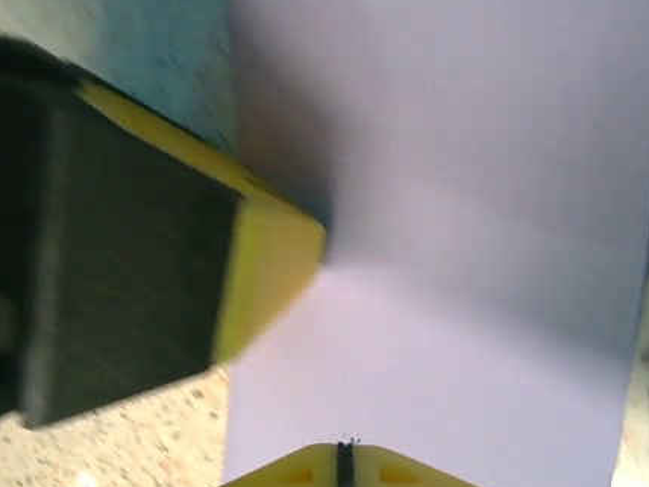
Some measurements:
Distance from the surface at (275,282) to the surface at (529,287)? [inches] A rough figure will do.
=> 2in or so.
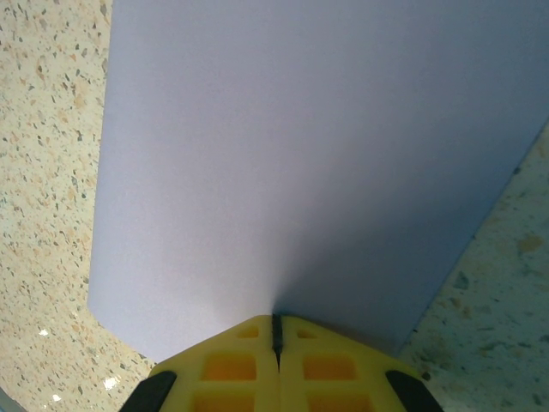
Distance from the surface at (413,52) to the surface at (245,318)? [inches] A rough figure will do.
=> 3in or so.
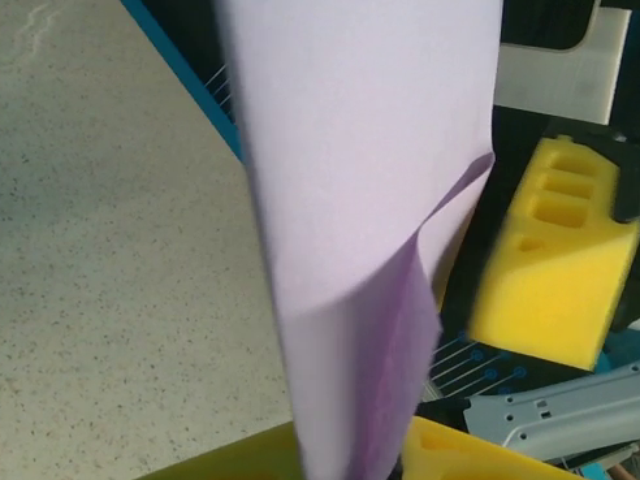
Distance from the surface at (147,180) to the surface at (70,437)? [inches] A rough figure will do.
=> 11in or so.
